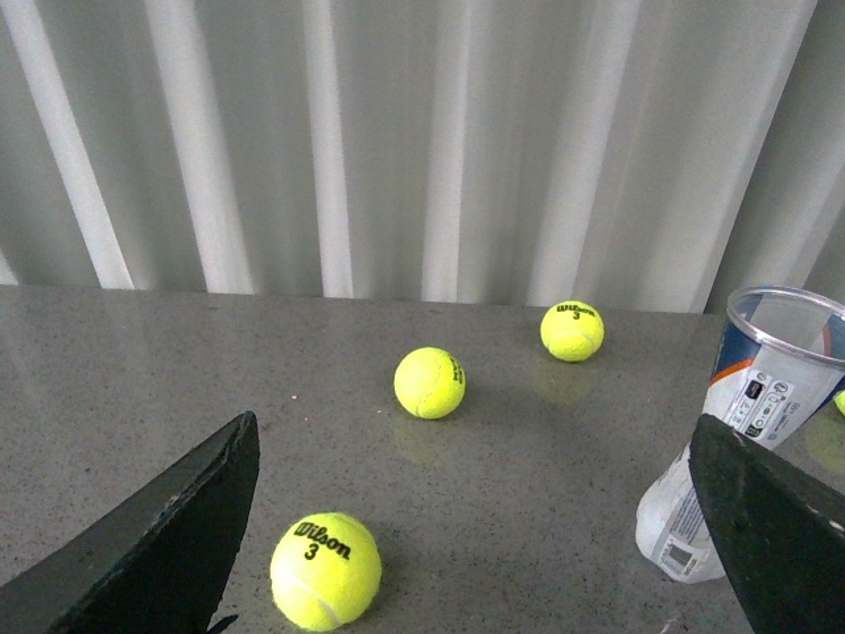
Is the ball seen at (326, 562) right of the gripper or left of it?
left

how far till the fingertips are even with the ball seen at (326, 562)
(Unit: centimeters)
roughly 12.1 centimetres

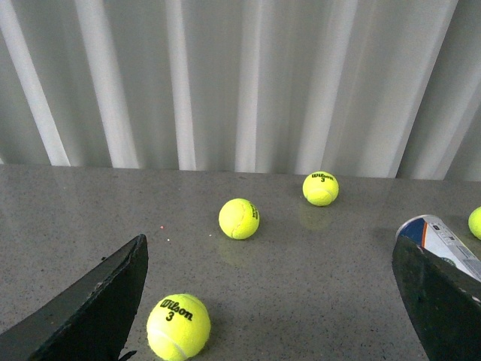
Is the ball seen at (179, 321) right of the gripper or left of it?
left

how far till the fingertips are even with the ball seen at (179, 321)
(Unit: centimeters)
roughly 11.9 centimetres

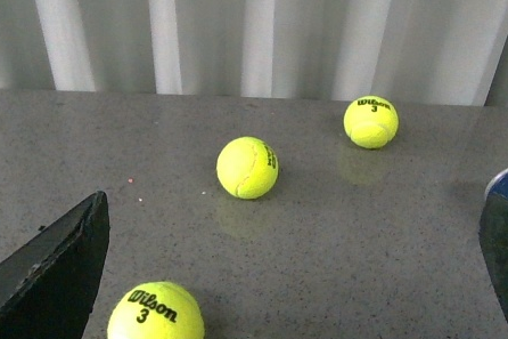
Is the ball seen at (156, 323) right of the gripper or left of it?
left

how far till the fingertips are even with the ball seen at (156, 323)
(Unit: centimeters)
roughly 11.8 centimetres

